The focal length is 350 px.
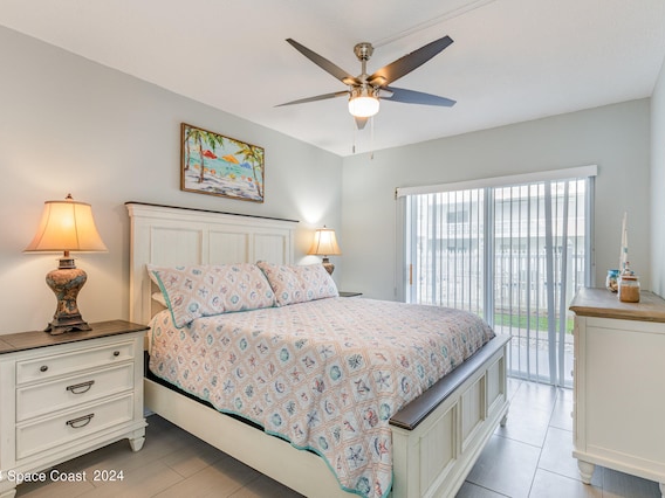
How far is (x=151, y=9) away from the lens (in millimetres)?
1971

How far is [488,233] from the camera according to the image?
3.75m

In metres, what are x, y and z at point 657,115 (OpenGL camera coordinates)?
(2.44, 1.01, -2.64)

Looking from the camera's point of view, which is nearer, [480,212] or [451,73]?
[451,73]

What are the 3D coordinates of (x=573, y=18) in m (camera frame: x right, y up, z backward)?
(1.36, 1.30, -1.99)

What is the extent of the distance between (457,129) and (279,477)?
3.52m

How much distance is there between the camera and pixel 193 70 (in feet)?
8.60

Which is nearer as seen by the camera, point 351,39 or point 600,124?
point 351,39

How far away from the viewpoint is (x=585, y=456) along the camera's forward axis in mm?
1910

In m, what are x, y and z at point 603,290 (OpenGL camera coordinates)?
(2.10, -0.32, -2.72)

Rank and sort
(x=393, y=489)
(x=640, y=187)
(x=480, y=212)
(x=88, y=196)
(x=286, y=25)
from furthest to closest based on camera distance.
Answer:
(x=480, y=212)
(x=640, y=187)
(x=88, y=196)
(x=286, y=25)
(x=393, y=489)

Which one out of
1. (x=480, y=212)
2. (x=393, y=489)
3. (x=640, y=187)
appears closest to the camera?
(x=393, y=489)

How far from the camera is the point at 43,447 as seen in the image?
1897 millimetres

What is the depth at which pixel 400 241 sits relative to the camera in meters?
4.33

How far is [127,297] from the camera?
2673 mm

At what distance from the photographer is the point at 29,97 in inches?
88.6

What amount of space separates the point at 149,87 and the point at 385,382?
9.30 feet

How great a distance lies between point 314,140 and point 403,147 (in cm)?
109

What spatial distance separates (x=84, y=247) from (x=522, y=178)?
3690 mm

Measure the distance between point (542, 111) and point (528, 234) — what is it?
1.16 meters

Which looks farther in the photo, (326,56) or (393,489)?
(326,56)

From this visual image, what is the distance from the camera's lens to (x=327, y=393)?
154 cm

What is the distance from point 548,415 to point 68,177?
12.8ft
